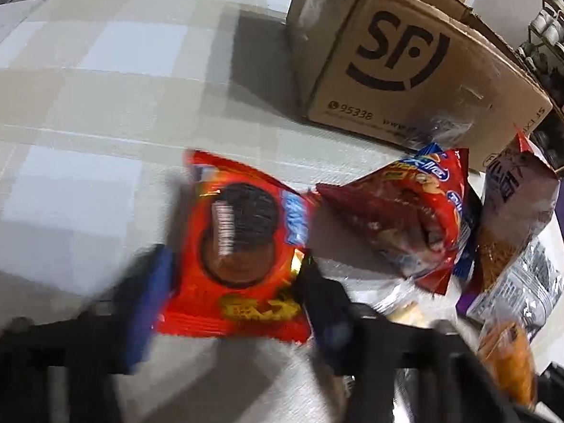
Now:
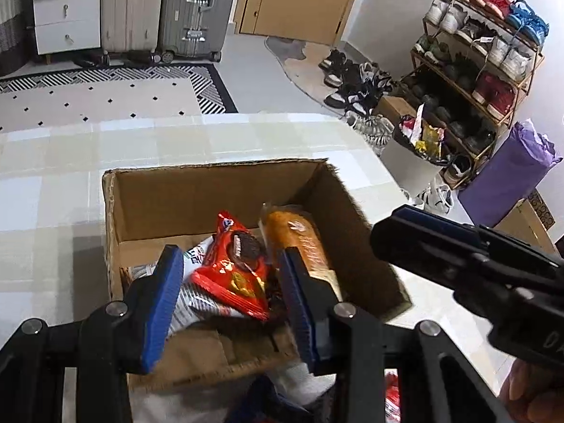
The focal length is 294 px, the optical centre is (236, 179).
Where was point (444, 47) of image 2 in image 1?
[543, 57]
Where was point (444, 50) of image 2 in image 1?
[543, 60]
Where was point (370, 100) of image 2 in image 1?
hidden
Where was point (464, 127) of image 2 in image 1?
[548, 138]
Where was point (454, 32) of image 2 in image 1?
[555, 44]
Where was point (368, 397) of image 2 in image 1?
on the gripper
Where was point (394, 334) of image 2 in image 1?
on the gripper
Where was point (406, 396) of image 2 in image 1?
on the gripper
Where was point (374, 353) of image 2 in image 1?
on the gripper
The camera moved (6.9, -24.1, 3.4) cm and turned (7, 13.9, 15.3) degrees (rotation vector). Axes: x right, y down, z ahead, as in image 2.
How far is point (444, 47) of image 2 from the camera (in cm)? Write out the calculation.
In image 1: (543, 57)
Lens distortion: too large to triangulate
Estimated depth ≈ 152.0 cm
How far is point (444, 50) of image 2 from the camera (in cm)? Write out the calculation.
In image 1: (543, 60)
Lens distortion: too large to triangulate
Estimated depth ≈ 151.8 cm
